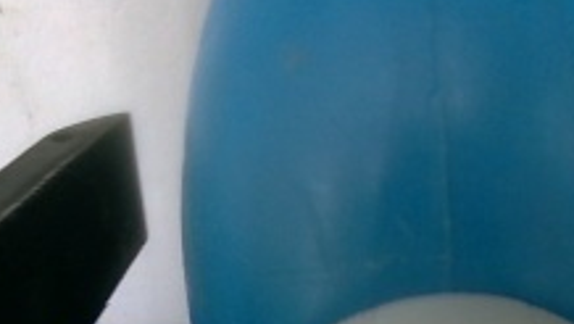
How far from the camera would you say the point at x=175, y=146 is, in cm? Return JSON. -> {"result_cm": 28.5}
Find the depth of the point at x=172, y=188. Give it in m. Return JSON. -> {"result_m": 0.293}
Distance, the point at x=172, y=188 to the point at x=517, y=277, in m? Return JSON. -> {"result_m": 0.248}
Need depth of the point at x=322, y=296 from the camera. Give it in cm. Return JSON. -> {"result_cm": 7.4}
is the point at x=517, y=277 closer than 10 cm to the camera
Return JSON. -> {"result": true}
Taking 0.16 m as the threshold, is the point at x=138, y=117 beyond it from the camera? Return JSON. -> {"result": true}
